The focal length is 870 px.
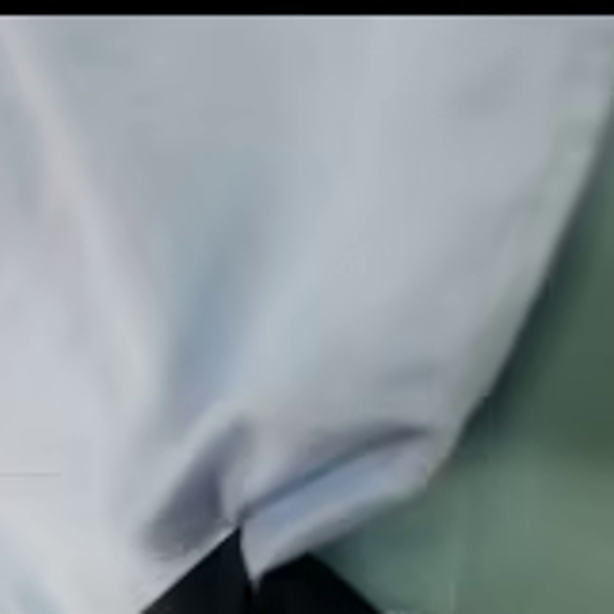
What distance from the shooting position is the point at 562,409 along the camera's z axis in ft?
0.482

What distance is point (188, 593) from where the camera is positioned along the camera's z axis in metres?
0.150

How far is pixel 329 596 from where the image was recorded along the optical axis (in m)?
0.150

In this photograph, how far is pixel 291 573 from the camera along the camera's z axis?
0.160 metres
